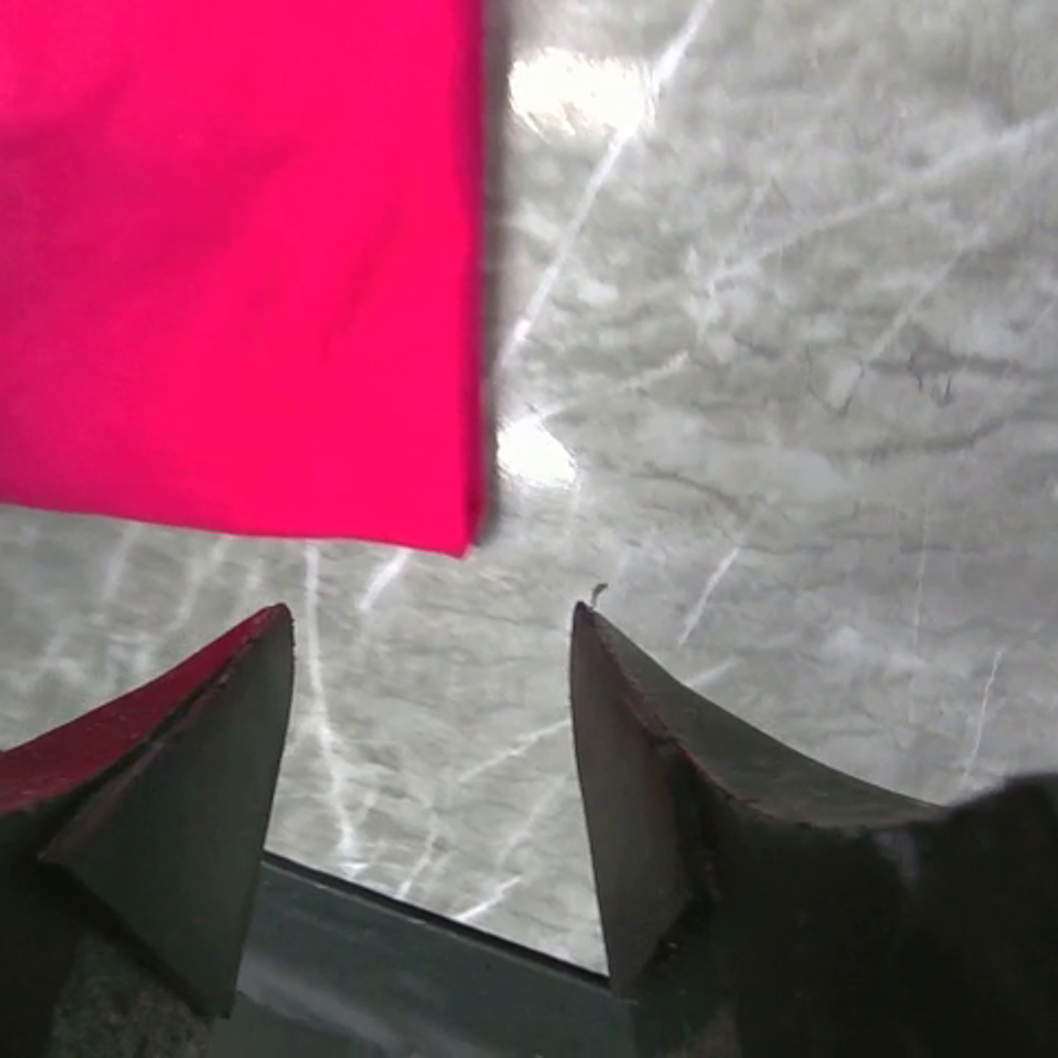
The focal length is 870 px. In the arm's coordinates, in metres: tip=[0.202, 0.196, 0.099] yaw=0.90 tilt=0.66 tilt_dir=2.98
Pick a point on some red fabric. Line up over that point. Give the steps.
Red fabric: at (139, 254)
Spot straight below the gripper: (563, 498)
Offset right in the picture ~ -0.117 m
Offset up in the picture ~ 0.062 m
Picture right, in the arm's axes = (cos(yaw), sin(yaw)) = (cos(0.90), sin(0.90)) = (0.622, 0.783)
Picture up, in the arm's axes = (-sin(yaw), cos(yaw)) = (-0.783, 0.622)
Move = offset right * picture right + offset up * picture up = -0.117 * (0.622, 0.783) + 0.062 * (-0.783, 0.622) = (-0.121, -0.053) m
Target = tip + move = (0.202, 0.196) + (-0.121, -0.053) = (0.081, 0.143) m
Length of the move = sqrt((-0.121)**2 + (-0.053)**2) = 0.132 m
Lined up before moving (within 0.02 m)? 0.132 >= 0.02, so no
